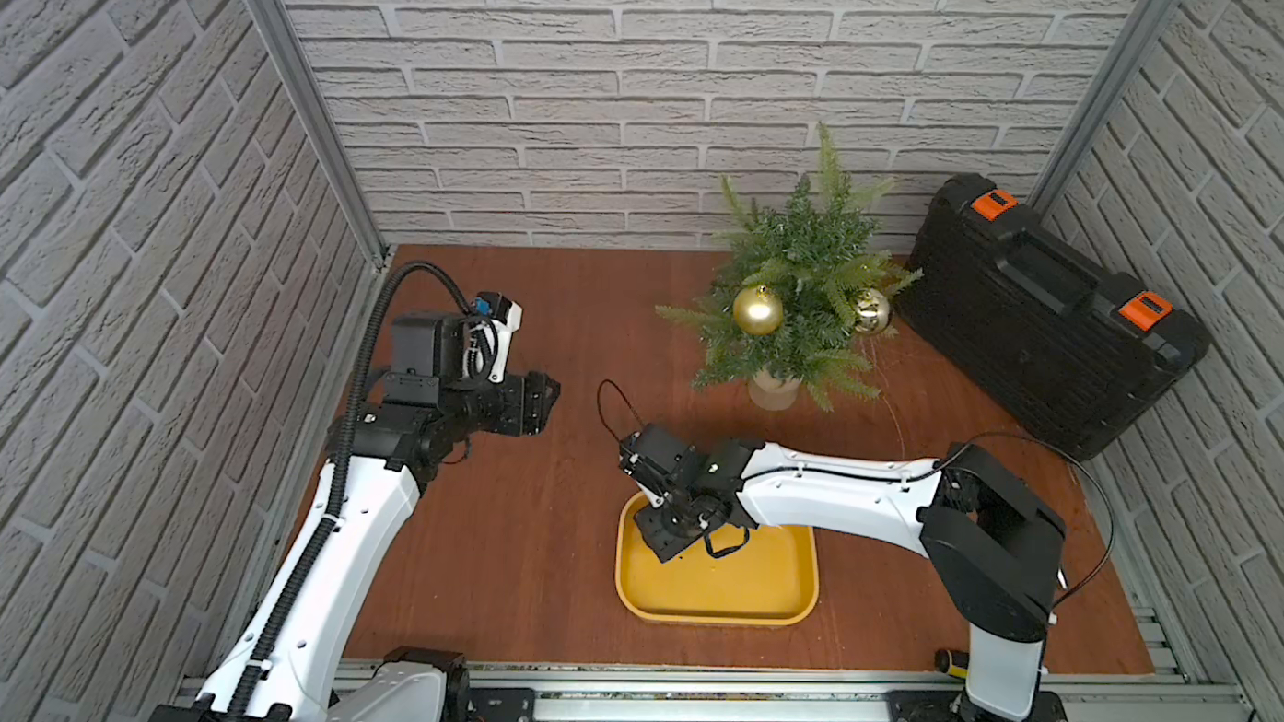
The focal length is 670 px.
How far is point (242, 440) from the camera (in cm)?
88.1
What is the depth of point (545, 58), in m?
0.981
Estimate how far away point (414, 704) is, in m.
0.596
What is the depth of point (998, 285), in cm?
91.6
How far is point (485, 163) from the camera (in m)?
1.130
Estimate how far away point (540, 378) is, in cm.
70.6
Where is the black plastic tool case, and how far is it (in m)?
(1070, 350), 0.863 m
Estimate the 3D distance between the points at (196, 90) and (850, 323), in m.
0.809
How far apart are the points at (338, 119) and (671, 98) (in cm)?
52.7
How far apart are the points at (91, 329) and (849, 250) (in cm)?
78.8
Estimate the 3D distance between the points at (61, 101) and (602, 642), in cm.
78.5
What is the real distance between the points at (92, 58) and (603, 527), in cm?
75.8
